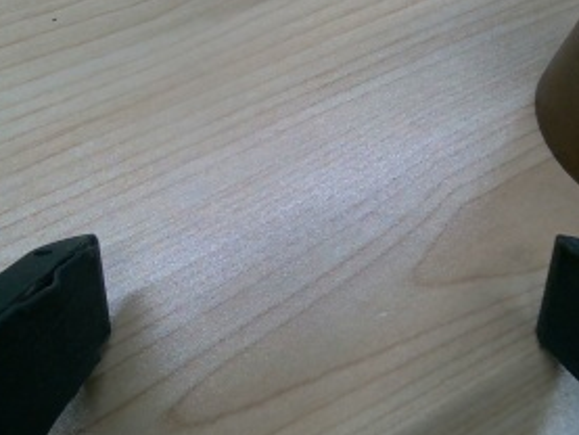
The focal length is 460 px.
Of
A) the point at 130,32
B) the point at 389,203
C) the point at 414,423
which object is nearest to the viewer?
the point at 414,423

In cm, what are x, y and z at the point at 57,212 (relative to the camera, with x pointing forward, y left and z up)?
(10.9, 5.7, 0.1)

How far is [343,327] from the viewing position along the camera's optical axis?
9.9cm

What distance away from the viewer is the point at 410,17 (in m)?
0.143

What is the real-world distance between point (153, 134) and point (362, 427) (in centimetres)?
8.7

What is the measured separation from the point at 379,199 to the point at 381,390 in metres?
0.045

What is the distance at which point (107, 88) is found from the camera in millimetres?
127

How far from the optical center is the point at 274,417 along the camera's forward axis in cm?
9.0

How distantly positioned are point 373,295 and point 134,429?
0.187 ft

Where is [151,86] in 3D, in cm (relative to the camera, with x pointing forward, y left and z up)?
(12.8, 3.9, 3.7)

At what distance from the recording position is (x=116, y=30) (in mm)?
137

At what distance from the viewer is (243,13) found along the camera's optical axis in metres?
0.142

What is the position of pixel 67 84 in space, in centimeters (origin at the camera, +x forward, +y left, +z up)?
(12.7, 6.3, 3.8)

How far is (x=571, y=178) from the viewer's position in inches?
4.63

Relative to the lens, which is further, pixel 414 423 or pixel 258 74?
pixel 258 74

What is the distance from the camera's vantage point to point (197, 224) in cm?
10.9

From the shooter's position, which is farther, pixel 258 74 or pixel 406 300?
pixel 258 74

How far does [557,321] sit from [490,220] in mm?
34

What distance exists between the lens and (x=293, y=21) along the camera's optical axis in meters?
0.141

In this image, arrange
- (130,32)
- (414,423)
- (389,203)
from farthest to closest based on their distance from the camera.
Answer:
(130,32), (389,203), (414,423)

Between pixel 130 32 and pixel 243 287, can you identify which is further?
pixel 130 32

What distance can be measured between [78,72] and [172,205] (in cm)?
5.4
